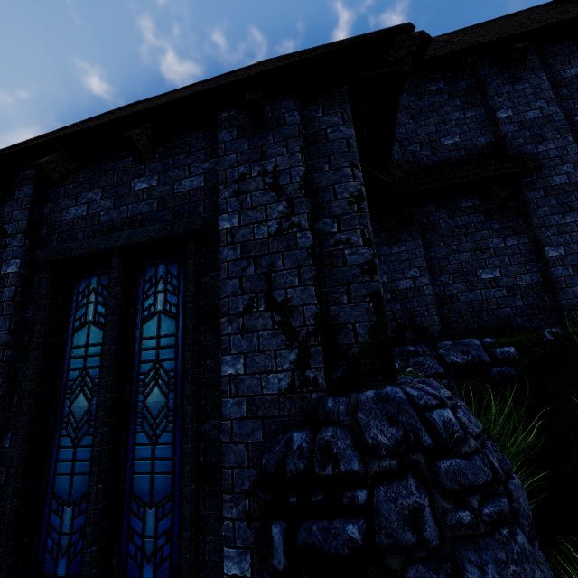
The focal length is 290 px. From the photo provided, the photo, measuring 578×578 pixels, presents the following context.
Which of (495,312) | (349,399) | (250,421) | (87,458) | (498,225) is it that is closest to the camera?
(349,399)

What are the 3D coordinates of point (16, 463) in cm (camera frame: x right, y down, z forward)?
(-289, 186, 307)

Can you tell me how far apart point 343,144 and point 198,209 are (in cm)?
184

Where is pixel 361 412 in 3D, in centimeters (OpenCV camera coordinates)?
(55, 93, 219)

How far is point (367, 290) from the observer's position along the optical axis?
2730 mm

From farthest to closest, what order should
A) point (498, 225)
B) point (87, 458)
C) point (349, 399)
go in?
point (498, 225), point (87, 458), point (349, 399)

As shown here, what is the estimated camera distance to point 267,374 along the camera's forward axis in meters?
2.56

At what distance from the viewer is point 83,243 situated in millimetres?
3596

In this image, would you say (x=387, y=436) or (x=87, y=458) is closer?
(x=387, y=436)

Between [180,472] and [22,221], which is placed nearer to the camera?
[180,472]

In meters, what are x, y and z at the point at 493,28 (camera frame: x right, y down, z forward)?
(5.13, -6.53, 7.25)

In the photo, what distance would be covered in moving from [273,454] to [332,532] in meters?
0.63

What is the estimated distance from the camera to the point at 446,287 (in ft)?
17.7

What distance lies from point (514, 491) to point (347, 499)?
1.18 metres

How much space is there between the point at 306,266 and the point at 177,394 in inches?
75.7

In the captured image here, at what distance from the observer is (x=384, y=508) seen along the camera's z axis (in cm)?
186

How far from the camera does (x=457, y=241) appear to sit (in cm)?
555

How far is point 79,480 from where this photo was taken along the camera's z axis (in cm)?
309

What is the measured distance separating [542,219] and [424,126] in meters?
3.01

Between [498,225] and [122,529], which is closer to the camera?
[122,529]

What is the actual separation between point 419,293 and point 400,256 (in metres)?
0.79

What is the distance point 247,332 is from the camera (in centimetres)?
271

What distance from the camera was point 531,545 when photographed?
76.5 inches
